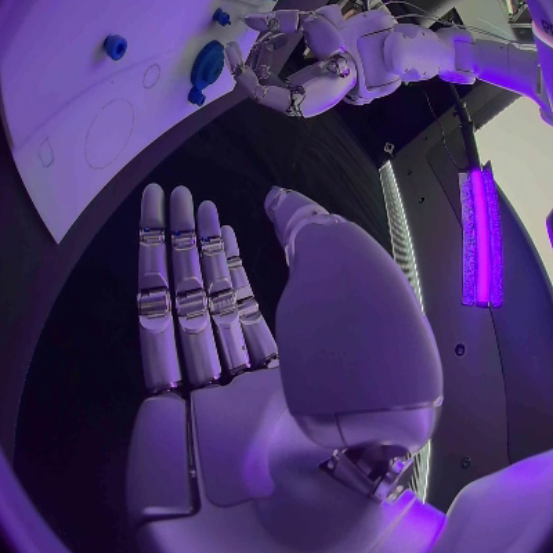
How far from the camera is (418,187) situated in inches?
77.48

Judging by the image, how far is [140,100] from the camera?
0.13 metres

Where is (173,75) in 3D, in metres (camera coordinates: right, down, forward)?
(-0.124, -0.184, 0.147)

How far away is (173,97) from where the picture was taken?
17.6 centimetres

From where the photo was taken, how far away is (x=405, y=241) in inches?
74.99

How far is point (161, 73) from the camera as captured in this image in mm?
129

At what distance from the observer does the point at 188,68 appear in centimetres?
15.9

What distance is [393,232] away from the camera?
210.1 centimetres

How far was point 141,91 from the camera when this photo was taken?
12.3 cm

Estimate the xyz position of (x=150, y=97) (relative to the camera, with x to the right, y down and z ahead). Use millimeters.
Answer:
(-143, -154, 140)

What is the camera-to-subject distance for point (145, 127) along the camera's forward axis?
16.9 centimetres

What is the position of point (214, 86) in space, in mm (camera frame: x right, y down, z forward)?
(-113, -265, 250)
